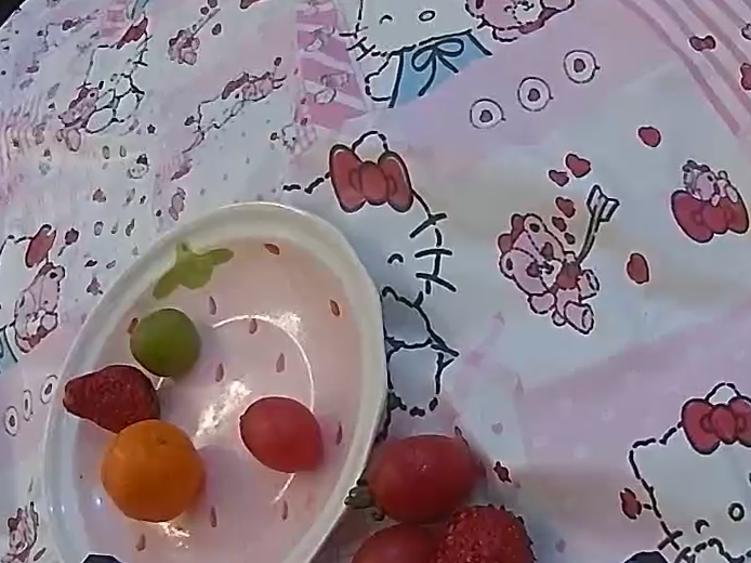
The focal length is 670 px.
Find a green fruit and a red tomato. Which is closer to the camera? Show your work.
Green fruit: pixel (162, 342), depth: about 31.0 cm
Red tomato: pixel (282, 435), depth: about 25.3 cm
Compare the depths: 25.3 < 31.0
Closer to the camera: red tomato
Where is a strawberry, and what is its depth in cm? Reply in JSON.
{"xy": [115, 396], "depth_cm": 30.1}
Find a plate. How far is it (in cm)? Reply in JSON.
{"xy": [277, 293], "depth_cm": 30.4}
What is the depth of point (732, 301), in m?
0.189
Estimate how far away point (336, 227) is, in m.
0.270
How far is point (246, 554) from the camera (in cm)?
26.5
